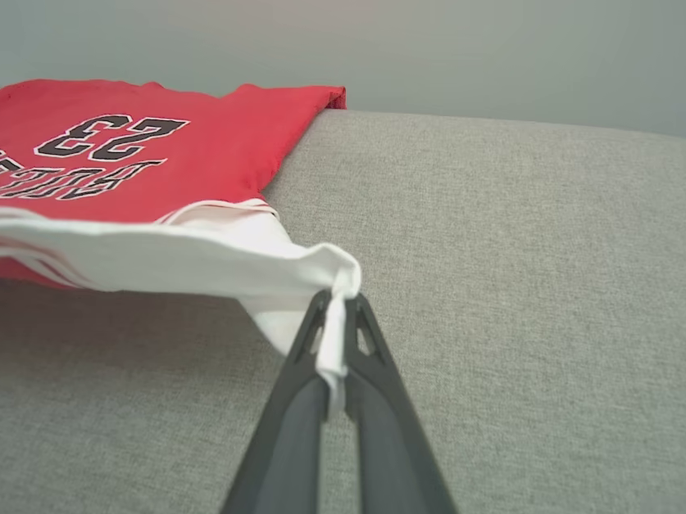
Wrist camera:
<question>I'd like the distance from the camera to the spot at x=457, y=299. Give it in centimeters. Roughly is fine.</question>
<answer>20</answer>
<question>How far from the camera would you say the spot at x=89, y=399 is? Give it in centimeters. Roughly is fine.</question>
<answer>17</answer>
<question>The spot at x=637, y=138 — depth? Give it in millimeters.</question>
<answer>337</answer>
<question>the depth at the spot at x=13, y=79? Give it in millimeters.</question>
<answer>670</answer>
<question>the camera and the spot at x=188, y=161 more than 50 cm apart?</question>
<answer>no</answer>
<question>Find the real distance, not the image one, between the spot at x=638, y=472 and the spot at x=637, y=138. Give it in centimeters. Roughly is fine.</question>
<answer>29</answer>
